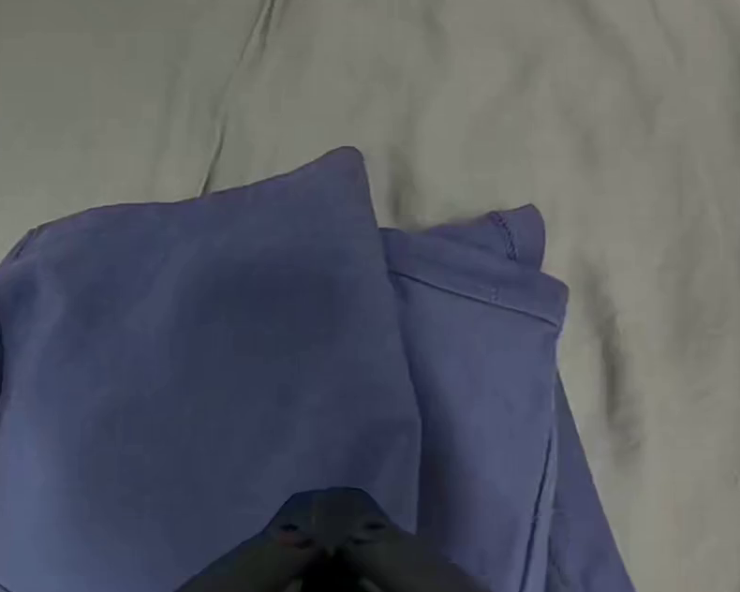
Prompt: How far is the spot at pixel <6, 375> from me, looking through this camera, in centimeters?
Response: 17.1

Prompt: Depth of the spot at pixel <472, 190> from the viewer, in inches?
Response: 7.8

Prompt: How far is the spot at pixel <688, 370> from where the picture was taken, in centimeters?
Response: 15.6

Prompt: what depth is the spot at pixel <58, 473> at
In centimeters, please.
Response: 15.1

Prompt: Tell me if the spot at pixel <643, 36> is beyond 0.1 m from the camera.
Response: Yes

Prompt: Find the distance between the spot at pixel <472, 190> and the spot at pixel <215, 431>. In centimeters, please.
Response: 12.6

